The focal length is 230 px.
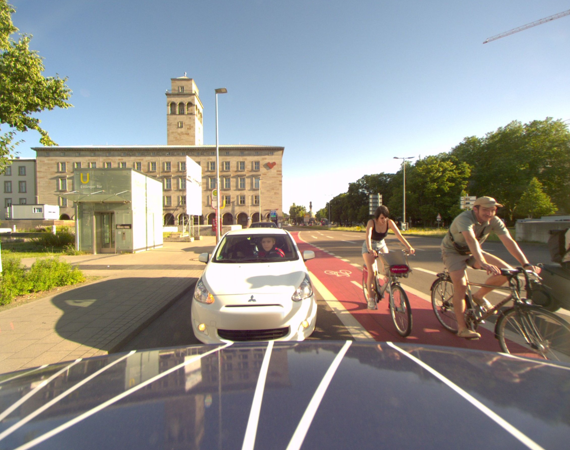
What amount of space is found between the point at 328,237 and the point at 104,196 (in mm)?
19211

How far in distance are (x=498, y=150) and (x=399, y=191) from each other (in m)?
23.4

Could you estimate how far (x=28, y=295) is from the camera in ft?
14.7

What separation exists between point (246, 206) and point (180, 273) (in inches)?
1931

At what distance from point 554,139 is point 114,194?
8368 cm

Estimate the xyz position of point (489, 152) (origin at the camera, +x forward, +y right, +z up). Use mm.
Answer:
(60739, 50683, 17974)

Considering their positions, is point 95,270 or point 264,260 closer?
point 264,260

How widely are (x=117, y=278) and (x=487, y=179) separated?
7334cm

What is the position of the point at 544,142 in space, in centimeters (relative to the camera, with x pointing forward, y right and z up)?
(5600, 5844, 1866)

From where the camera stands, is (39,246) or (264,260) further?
(39,246)

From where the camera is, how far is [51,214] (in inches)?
1676

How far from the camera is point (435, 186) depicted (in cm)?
5137

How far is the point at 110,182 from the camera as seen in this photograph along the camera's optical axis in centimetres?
1076

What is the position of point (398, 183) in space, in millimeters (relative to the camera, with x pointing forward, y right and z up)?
(71649, 33796, 12430)

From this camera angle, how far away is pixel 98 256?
36.2 feet

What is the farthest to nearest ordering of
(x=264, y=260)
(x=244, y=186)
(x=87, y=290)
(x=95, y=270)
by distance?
(x=244, y=186), (x=95, y=270), (x=87, y=290), (x=264, y=260)

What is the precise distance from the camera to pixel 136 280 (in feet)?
20.8

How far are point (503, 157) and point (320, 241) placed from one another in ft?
212

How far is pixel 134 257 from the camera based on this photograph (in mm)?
10471

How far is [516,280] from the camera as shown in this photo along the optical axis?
2.56 metres

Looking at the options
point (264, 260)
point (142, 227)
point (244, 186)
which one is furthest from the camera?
point (244, 186)

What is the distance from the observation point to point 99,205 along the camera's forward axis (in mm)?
10558

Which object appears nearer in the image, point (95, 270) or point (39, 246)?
point (95, 270)
